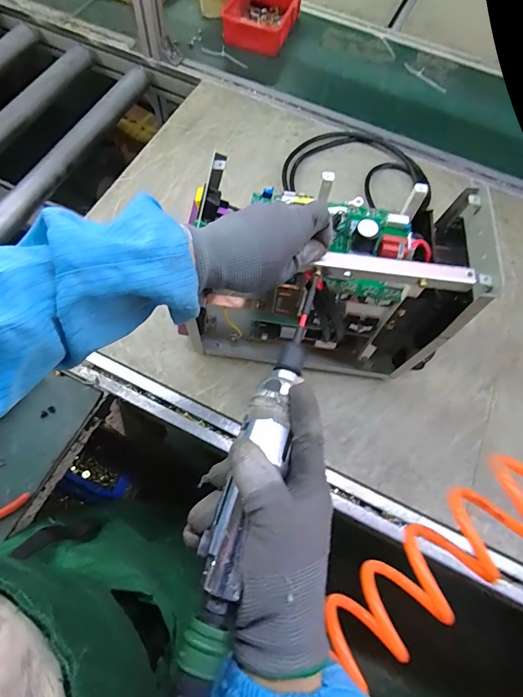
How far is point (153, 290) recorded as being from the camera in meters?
0.25

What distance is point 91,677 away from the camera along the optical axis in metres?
0.23

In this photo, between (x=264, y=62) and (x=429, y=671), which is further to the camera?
(x=429, y=671)

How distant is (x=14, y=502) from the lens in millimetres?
446

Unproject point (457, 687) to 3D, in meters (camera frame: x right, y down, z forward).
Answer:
(0.498, 0.861, 1.016)

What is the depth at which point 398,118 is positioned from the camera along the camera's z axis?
31.07 inches

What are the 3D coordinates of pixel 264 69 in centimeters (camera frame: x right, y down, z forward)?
(0.5, -60.3, 82.0)

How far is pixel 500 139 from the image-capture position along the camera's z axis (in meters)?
0.80

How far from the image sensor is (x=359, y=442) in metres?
0.52

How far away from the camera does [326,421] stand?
532 mm

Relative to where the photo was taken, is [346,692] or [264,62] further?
[264,62]

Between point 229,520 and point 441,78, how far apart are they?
1008 millimetres

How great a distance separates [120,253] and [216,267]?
0.249 ft

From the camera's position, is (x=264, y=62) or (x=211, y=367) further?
(x=264, y=62)

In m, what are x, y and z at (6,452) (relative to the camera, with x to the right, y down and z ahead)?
(-0.315, 0.128, 0.472)

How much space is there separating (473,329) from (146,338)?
505 mm

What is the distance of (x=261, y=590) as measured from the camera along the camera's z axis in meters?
0.22

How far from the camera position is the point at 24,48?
2.832ft

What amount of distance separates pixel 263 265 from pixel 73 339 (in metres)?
0.15

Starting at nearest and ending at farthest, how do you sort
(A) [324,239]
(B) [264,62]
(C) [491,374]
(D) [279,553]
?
(D) [279,553] → (A) [324,239] → (C) [491,374] → (B) [264,62]

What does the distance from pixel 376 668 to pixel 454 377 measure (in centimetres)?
99.4

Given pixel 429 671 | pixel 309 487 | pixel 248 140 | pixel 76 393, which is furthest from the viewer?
pixel 429 671

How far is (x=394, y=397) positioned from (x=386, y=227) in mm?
246
